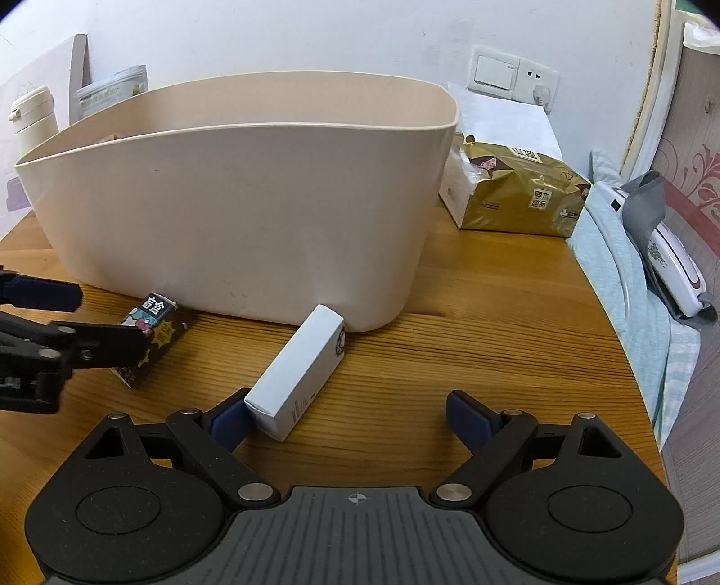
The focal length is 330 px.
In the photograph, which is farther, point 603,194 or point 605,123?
point 605,123

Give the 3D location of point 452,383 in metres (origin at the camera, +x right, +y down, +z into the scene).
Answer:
(0.050, 0.036, 0.171)

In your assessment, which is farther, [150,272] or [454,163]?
[454,163]

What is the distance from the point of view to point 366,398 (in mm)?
163

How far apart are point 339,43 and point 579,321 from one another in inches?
21.56

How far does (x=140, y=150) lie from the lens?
9.9cm

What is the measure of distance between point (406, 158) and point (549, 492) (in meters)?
0.105

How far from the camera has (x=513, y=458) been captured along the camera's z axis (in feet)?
0.224

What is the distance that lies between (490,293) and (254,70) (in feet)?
1.832

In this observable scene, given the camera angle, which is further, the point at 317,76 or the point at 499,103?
the point at 499,103

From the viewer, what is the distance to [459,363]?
18.0cm

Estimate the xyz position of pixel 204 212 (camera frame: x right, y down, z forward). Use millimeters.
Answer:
(-62, -42, 123)

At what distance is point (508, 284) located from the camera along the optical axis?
23.0 cm

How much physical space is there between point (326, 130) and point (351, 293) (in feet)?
0.253

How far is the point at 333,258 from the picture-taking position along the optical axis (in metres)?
0.137

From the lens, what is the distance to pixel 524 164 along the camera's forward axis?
0.801 feet

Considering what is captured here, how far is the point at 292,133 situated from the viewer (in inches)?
3.74

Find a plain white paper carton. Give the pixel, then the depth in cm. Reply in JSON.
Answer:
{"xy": [297, 371], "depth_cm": 12.9}
